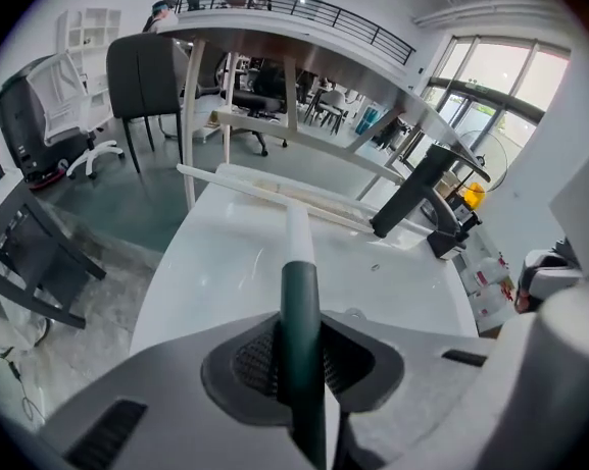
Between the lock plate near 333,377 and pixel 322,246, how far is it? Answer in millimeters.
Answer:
I can't spot any lock plate.
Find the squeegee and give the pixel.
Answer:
299,314
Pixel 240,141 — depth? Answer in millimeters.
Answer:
roughly 1330 mm
